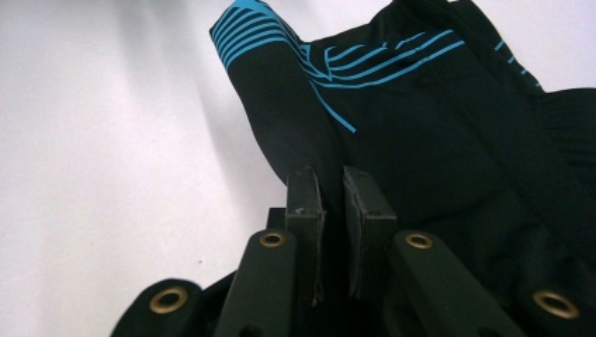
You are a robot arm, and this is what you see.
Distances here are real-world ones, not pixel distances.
The distance of point (331, 170) from point (167, 215) is about 9.2 centimetres.
The distance between the lens and point (331, 170) is 10.1 centimetres.
Point (167, 215) appears at a camera distance of 14.9 centimetres.
